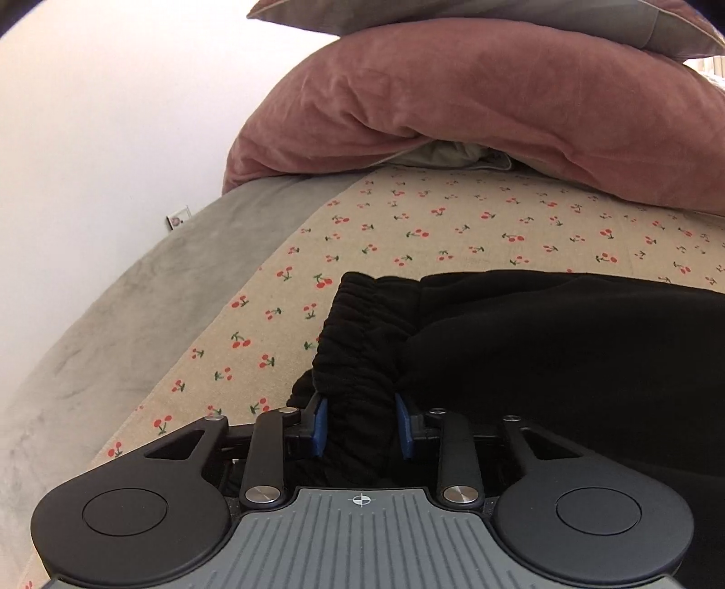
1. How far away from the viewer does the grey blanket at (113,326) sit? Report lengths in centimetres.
~26.1 cm
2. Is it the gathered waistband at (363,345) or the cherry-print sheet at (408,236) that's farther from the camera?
the cherry-print sheet
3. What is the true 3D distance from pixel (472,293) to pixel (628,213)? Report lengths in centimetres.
~22.3 cm
